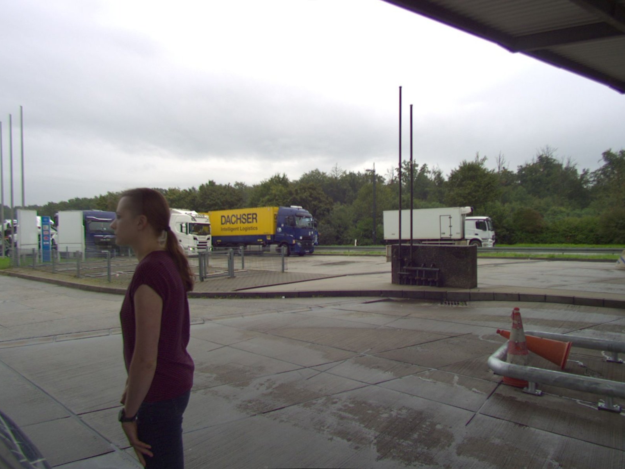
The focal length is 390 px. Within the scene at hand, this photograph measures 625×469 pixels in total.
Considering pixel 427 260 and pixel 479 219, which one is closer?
pixel 427 260

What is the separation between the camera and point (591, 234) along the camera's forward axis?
37262 millimetres

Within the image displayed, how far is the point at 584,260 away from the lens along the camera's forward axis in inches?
846

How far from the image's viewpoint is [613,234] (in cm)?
3544

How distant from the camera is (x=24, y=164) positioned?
25.4m

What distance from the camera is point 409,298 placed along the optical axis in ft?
30.7

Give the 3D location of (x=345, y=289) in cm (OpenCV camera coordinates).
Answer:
(84, 135, 989)

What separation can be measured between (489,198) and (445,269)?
36.0 meters

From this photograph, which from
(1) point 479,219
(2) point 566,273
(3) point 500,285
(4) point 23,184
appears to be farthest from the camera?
(1) point 479,219

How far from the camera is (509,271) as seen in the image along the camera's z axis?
15951mm

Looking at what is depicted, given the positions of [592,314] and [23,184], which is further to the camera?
[23,184]

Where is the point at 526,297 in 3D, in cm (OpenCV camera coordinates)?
(470, 134, 853)

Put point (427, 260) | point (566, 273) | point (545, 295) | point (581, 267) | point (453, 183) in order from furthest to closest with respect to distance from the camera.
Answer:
point (453, 183) > point (581, 267) > point (566, 273) > point (427, 260) > point (545, 295)

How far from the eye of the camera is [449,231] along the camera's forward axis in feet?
117

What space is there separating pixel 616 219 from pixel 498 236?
394 inches

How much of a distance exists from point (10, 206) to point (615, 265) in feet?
119

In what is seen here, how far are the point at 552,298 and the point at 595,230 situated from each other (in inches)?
1440

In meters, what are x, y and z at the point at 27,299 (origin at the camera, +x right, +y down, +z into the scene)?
(-7.46, 1.67, 10.27)

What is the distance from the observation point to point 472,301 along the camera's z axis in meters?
8.97

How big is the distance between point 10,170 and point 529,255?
34.6 m

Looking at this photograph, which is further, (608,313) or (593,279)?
(593,279)

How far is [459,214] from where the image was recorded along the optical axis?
34969 mm

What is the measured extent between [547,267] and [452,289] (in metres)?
11.3
